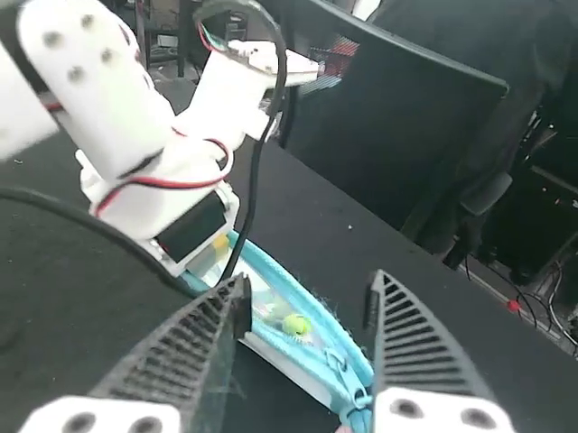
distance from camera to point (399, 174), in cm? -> I'd estimate 71.7 cm.
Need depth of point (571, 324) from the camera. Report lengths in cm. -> It's roughly 146.7 cm from the lens.
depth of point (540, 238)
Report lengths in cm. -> Roughly 137.0 cm.
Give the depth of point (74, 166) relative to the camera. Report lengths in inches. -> It's about 19.8 in away.
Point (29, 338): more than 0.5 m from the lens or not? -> No
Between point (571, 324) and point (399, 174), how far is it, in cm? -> ~121.1 cm
